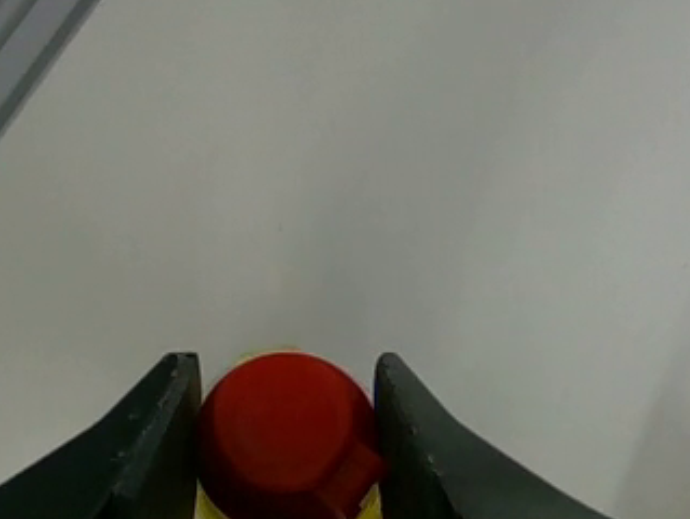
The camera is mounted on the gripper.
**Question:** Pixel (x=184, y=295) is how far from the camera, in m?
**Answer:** 0.430 m.

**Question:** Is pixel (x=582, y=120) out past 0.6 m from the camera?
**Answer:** No.

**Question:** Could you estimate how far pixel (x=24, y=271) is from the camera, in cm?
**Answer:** 42.6 cm.

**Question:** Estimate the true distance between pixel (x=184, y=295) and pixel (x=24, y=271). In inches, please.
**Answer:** 3.3 in.

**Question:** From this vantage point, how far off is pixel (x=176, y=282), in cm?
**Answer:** 43.2 cm.

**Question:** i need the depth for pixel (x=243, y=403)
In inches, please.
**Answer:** 5.2 in.

